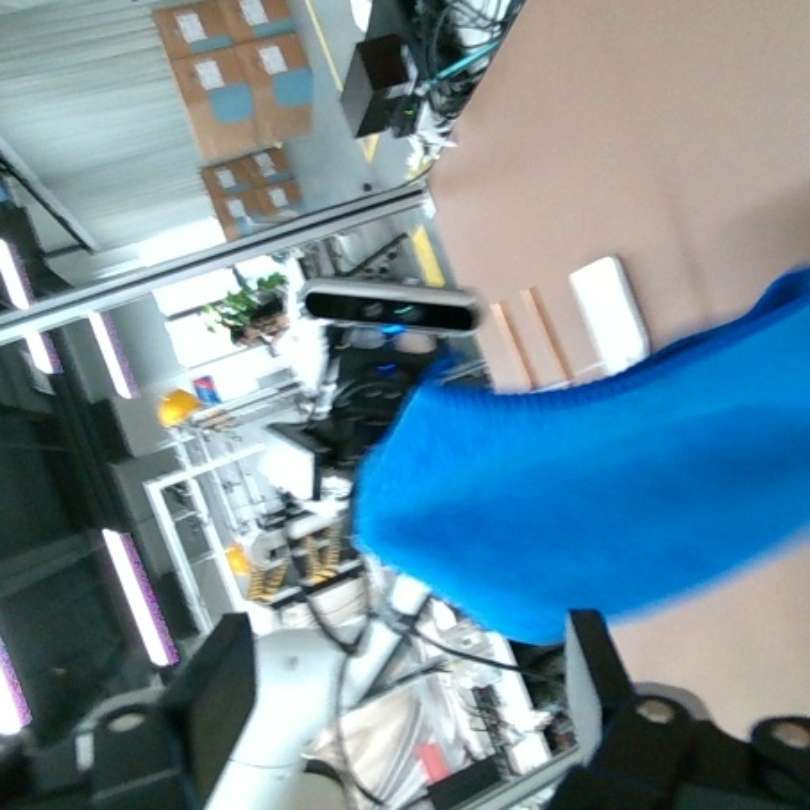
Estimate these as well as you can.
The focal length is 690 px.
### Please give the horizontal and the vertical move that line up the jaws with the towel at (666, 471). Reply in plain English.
Depth aside, aligning with the towel at (666, 471) needs a move of 95 millimetres to the right and 12 millimetres up.

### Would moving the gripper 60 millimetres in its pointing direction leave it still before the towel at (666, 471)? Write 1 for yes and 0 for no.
1

